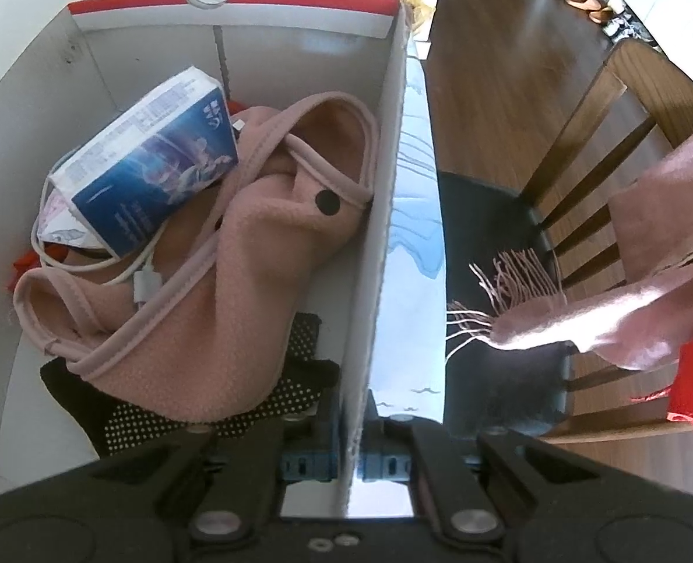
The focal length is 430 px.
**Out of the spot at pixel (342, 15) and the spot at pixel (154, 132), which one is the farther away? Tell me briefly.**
The farther one is the spot at pixel (342, 15).

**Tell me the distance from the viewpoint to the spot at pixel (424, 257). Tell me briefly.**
I'd say 25.4 cm.

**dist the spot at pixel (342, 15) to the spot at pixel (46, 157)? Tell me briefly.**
roughly 19.6 cm

